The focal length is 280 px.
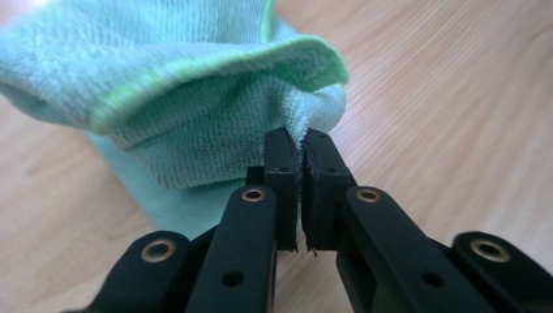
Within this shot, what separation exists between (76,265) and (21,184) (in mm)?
48

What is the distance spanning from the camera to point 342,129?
0.458ft

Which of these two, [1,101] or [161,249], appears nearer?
[161,249]

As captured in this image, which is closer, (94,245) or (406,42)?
(94,245)

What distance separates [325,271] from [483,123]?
111 millimetres

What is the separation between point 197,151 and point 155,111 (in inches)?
0.83

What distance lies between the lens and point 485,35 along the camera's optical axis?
0.17 metres

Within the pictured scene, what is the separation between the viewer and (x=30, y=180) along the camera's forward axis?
0.13 m

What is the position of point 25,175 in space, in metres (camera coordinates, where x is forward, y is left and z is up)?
(0.129, 0.115, -0.009)

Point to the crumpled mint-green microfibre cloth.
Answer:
[197,98]

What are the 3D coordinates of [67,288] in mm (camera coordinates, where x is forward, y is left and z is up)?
(110, 82, -52)

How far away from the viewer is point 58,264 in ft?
0.37

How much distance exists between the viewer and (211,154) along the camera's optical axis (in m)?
0.11

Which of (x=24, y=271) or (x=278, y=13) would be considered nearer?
(x=24, y=271)

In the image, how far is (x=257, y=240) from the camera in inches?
2.41

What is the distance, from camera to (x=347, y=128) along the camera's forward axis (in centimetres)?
14.0

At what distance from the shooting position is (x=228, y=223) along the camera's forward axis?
66 millimetres

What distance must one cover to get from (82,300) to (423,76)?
7.48 inches
